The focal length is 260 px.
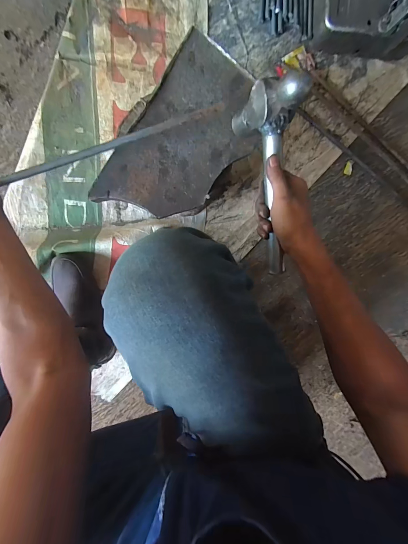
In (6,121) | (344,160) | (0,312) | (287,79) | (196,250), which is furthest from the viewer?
(344,160)

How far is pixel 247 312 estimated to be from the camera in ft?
0.69

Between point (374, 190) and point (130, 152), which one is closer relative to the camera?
point (130, 152)

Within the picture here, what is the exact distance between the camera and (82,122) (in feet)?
1.97

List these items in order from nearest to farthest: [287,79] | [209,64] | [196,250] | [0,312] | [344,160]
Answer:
[196,250] → [287,79] → [0,312] → [209,64] → [344,160]

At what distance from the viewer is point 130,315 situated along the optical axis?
0.17 m

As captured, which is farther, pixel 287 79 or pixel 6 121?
pixel 6 121

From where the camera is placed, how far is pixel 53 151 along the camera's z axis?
594 millimetres

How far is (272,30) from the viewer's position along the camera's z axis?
2.061ft

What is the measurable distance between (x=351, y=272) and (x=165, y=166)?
59.1 centimetres

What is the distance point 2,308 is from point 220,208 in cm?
49.6

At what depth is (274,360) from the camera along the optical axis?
9.97 inches

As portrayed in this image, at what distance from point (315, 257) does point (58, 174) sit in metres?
0.59

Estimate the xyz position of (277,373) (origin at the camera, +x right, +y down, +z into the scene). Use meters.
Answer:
(0.074, 0.102, 0.260)

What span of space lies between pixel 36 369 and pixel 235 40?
793mm

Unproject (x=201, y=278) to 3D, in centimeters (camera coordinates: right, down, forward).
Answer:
(-0.2, 0.5, 17.7)

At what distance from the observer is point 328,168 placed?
2.245 ft

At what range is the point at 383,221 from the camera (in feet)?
2.34

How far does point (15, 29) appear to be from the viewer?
0.56m

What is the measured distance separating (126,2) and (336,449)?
1.27 meters

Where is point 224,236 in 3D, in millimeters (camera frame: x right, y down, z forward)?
(54, -93, 671)

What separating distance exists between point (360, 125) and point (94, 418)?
1.02 m

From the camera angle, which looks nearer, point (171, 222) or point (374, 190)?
point (171, 222)
